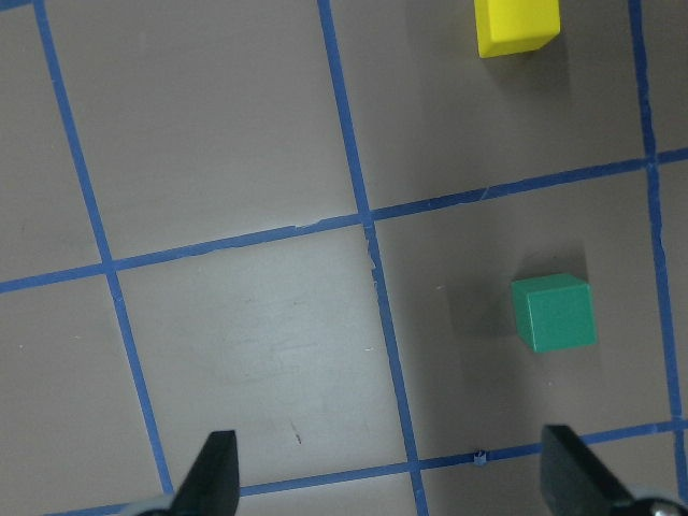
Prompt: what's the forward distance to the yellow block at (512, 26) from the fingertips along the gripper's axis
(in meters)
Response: 0.22 m

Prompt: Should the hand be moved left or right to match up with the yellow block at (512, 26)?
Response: Right

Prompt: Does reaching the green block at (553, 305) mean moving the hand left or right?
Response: Right

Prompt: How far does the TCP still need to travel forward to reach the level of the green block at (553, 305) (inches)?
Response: 9 in

